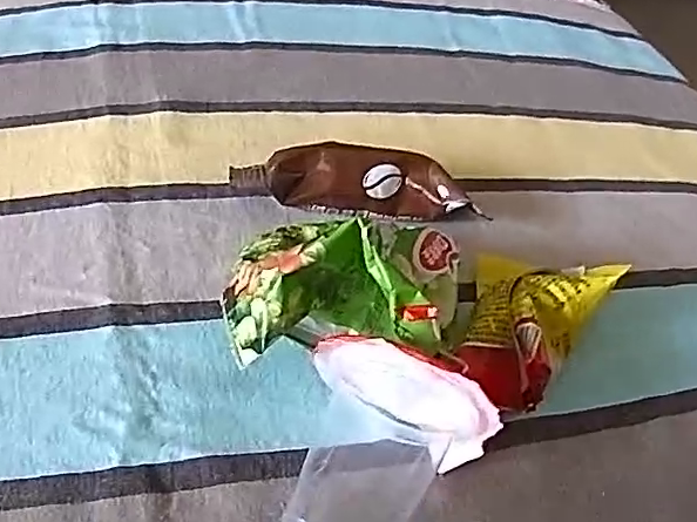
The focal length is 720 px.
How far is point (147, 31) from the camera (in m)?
0.304
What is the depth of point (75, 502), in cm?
16.3
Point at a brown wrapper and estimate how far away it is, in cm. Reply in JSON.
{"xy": [333, 175], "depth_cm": 22.7}
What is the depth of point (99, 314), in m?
0.198
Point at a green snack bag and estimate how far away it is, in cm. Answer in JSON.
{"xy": [320, 276], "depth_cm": 16.9}
